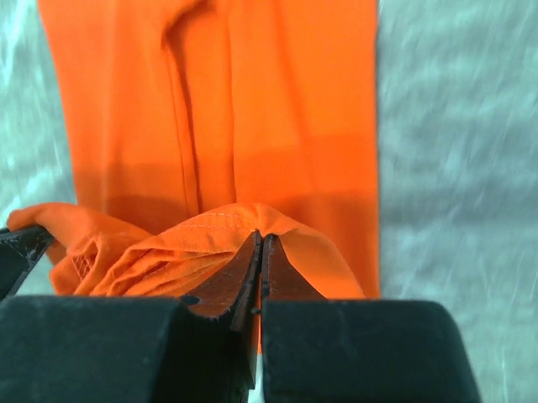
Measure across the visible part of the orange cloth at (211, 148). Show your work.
Actual size ≈ 22.0 cm
Opposite edges: (71, 148), (375, 148)
Size in the image = 375 − 71 = 304 px
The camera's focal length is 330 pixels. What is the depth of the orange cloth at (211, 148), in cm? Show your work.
Depth = focal length × actual size ÷ size in the image = 330 × 22.0 ÷ 304 = 23.9 cm
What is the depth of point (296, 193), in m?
0.217
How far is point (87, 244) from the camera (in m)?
0.174
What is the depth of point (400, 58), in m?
0.199
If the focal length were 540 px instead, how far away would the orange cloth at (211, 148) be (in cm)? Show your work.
Depth = focal length × actual size ÷ size in the image = 540 × 22.0 ÷ 304 = 39.1 cm
